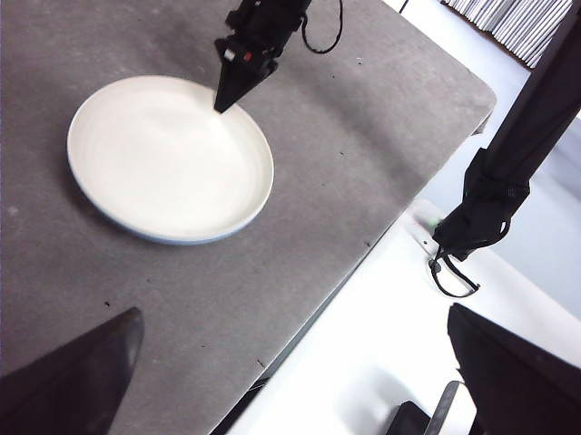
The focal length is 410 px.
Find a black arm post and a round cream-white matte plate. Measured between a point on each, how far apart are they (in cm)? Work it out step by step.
Black arm post: pixel (501, 169), depth ≈ 49.5 cm
Round cream-white matte plate: pixel (178, 171), depth ≈ 48.8 cm
Offset in the image plane ≈ 38.4 cm
Depth offset = 49.5 − 48.8 = 0.7 cm
Straight-line distance = √(offset in the image plane² + depth offset²) = √(38.4² + 0.7²) = 38.4 cm
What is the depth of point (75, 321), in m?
0.378
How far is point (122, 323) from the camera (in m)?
0.109
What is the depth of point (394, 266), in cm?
55.2
